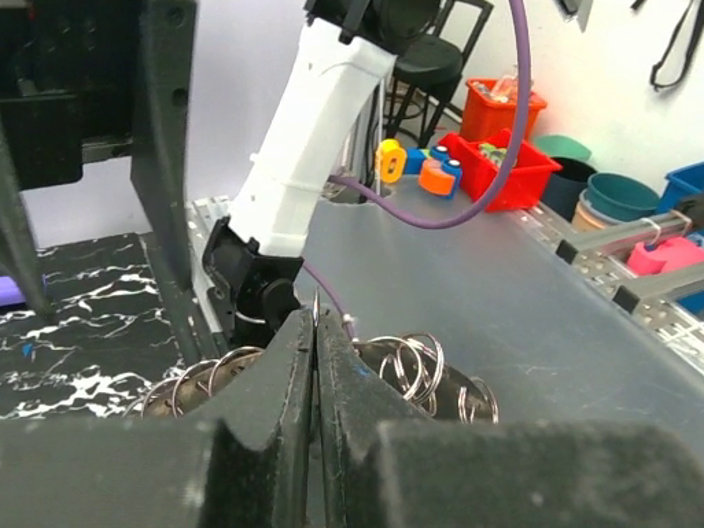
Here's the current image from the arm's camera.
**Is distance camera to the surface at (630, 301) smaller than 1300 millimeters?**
yes

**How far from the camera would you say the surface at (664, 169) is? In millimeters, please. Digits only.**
2154

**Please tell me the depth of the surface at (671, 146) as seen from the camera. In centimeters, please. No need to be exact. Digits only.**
212

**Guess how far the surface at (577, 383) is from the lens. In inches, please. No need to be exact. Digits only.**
24

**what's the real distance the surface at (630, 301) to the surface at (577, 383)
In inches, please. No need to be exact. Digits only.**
7

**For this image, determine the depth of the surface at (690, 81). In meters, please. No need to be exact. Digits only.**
2.01

